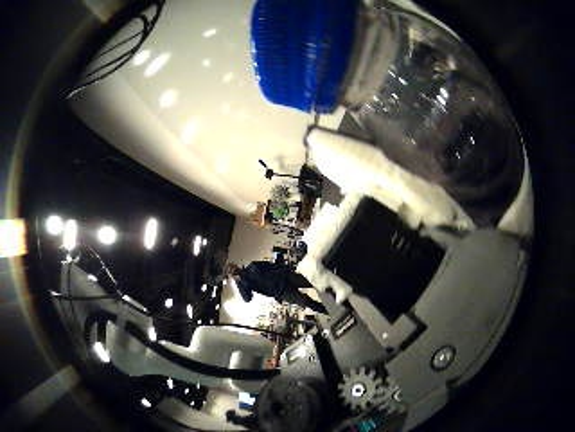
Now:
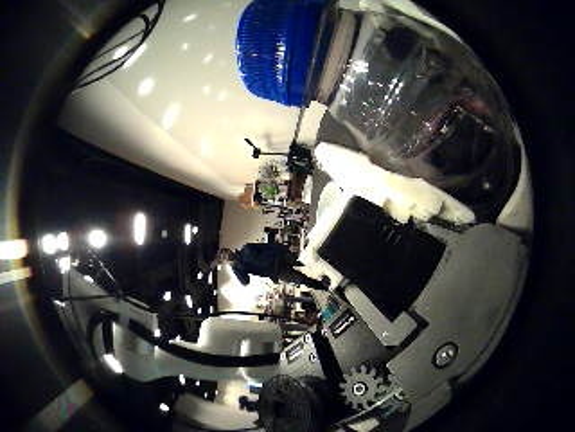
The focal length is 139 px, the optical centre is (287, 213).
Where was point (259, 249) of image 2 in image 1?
[266, 267]
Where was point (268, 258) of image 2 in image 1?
[274, 276]
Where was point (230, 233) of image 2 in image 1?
[239, 249]
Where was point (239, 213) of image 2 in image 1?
[250, 231]
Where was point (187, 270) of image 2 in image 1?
[192, 281]
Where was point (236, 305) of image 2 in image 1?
[237, 320]
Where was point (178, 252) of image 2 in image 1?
[185, 263]
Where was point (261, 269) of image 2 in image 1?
[266, 286]
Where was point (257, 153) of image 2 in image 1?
[270, 174]
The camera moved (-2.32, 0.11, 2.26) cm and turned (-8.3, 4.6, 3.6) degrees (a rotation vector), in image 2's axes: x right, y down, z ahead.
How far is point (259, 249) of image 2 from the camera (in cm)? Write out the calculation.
In image 1: (266, 267)
Lens distortion: small
With the camera's turn undone = (266, 267) rotated by (8.3, -4.6, -3.6) degrees = (258, 247)
Shift in y = 247 − 249 = -2 px, too small to triangulate
Depth by eye ≈ 194.2 cm
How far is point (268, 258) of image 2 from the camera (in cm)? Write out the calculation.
In image 1: (274, 276)
Lens distortion: small
With the camera's turn undone = (274, 276) rotated by (8.3, -4.6, -3.6) degrees = (267, 255)
Shift in y = 255 − 258 = -3 px, too small to triangulate
Depth by eye ≈ 187.0 cm
